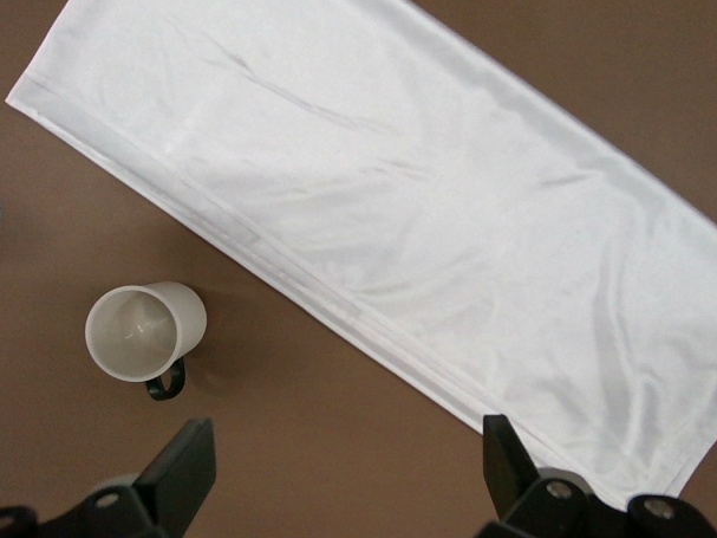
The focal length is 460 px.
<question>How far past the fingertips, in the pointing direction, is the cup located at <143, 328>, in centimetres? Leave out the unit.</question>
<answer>35.3</answer>
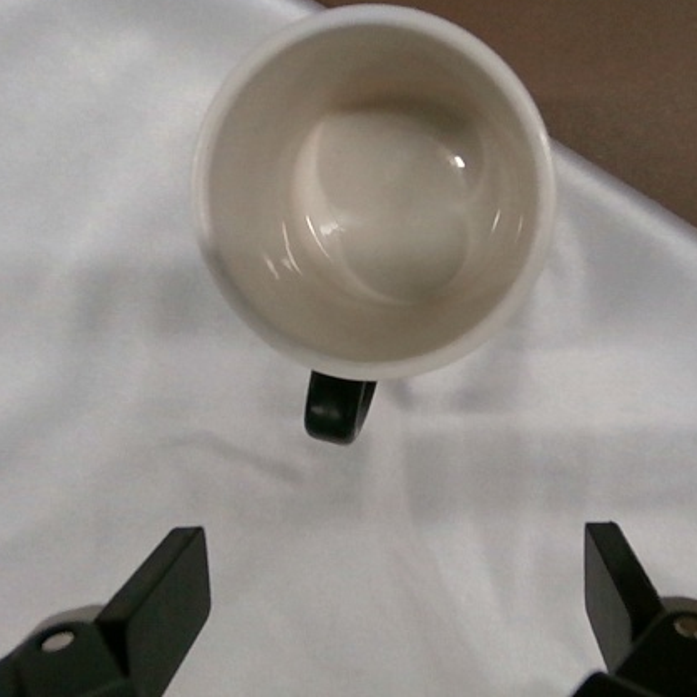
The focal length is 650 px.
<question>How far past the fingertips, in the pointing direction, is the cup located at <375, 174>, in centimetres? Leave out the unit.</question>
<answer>9.3</answer>
